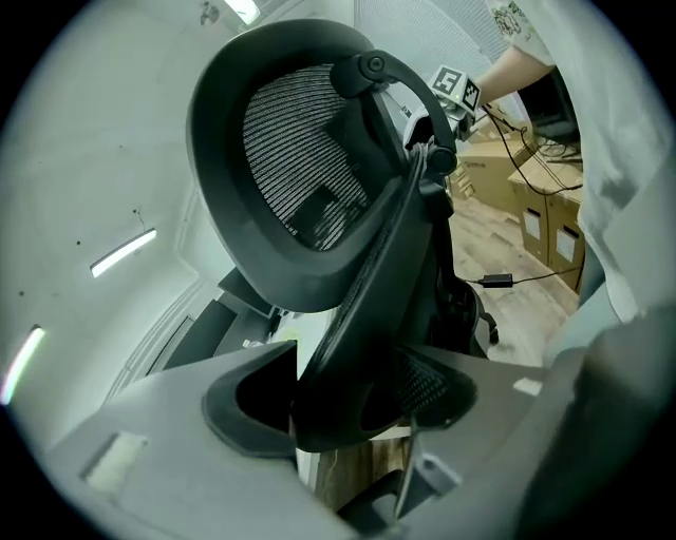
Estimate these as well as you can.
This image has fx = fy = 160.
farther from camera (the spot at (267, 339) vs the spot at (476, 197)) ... The spot at (476, 197).
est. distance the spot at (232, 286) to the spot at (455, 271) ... 1458 millimeters.
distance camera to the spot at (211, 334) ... 797 millimeters.
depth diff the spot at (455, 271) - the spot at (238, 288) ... 346 millimeters.
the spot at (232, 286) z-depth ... 699 millimeters.
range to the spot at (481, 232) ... 1058 millimeters.
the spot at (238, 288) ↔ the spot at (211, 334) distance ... 442 millimeters.
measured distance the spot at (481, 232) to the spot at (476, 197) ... 561 millimeters.
